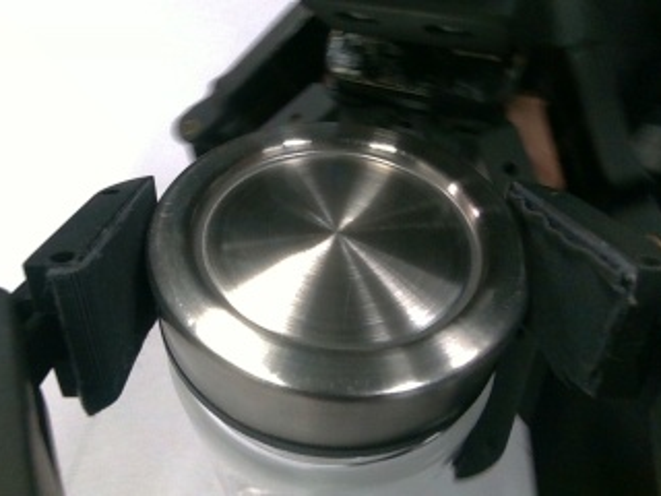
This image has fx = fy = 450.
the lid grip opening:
6.5 centimeters
